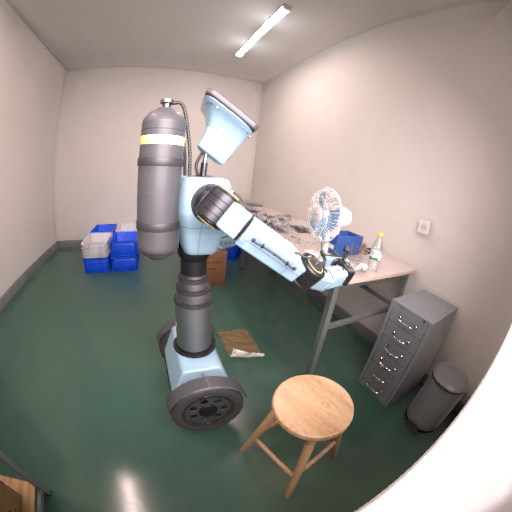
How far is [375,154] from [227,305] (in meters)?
1.78

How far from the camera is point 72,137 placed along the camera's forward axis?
247.1cm

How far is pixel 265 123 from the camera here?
129.33 inches

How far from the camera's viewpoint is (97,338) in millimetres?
1410

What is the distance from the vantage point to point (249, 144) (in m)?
3.58

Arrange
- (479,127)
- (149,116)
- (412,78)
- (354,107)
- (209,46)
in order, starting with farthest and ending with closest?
(209,46) → (354,107) → (412,78) → (479,127) → (149,116)

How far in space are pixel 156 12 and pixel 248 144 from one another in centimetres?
246.8

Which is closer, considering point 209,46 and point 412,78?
point 412,78

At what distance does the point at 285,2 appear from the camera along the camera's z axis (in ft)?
3.92

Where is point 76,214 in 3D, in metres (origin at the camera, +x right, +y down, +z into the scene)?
(-2.637, -0.610, 2.872)

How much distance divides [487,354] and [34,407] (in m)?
2.52

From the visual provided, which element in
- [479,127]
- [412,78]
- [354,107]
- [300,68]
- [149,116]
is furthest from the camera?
[300,68]

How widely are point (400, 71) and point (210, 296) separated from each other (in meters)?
2.02

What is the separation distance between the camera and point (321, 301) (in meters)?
2.32

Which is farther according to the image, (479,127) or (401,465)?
(479,127)

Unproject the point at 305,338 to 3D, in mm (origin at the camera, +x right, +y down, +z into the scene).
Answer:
(380, 634, 1775)

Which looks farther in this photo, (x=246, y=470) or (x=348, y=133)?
(x=348, y=133)

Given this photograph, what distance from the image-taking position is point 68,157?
254.7 centimetres

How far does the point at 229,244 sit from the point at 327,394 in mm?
807

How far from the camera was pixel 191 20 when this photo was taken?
149.7 cm

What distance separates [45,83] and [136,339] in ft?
10.39

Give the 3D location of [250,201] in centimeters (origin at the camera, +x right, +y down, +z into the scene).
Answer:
(-8.4, -83.5, 367.3)

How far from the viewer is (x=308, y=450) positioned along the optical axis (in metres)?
0.60
